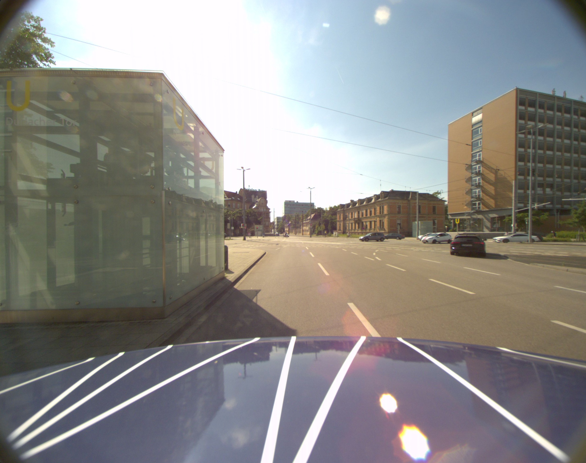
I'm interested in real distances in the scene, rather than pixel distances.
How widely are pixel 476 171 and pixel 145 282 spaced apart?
268 ft

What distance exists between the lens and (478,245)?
12.4 metres

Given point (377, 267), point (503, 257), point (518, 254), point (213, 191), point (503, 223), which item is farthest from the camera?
point (503, 223)

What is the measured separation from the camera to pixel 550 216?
49.8 metres

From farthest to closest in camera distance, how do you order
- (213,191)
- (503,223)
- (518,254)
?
1. (503,223)
2. (518,254)
3. (213,191)

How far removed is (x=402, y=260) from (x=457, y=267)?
9.02 feet

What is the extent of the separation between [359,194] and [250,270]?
15.3m

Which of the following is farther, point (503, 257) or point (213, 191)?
point (503, 257)

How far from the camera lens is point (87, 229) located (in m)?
3.33

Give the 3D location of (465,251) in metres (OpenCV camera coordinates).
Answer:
(10.54, 1.09, 12.66)

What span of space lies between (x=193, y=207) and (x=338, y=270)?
618 centimetres

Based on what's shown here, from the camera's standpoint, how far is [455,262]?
1153 centimetres

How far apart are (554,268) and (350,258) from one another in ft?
28.3

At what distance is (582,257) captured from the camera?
1338 cm

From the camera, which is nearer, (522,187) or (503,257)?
(503,257)

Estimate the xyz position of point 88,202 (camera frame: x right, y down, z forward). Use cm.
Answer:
(-332, -50, 332)

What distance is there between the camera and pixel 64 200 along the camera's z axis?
3.31 metres

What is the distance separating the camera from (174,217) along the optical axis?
3.87 m

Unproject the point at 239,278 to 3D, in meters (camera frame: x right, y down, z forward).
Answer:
(-1.91, 1.56, 7.20)

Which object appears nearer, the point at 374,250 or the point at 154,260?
the point at 154,260

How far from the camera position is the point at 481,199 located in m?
60.6

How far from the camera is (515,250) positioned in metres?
18.3

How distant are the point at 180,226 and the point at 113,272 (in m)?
1.27
